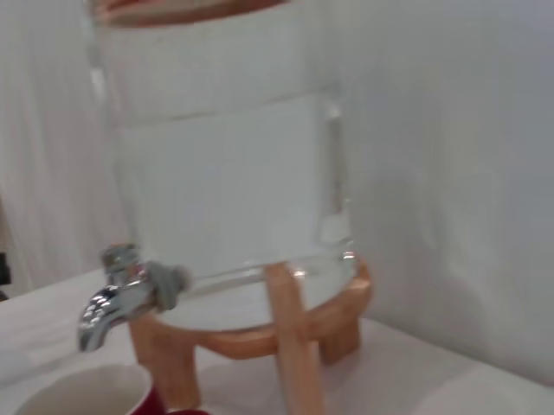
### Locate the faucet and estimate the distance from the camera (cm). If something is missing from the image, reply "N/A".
[117, 297], 30.8 centimeters

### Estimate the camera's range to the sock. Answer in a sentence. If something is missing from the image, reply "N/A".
N/A

